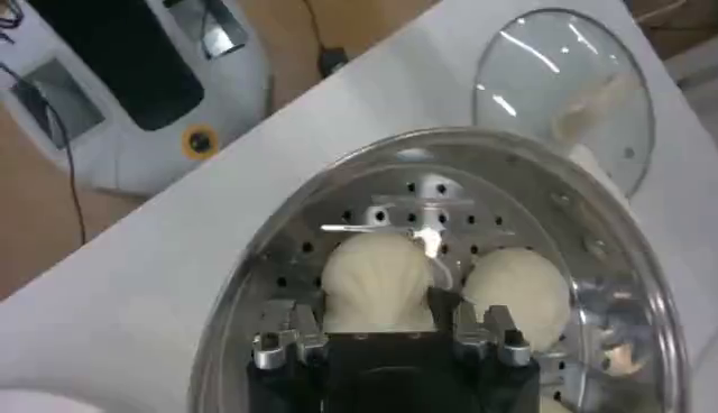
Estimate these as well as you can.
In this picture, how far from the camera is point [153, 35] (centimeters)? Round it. 76 centimeters
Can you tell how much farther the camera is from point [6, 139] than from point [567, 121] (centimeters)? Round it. 52 centimeters
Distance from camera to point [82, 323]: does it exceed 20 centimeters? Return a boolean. True
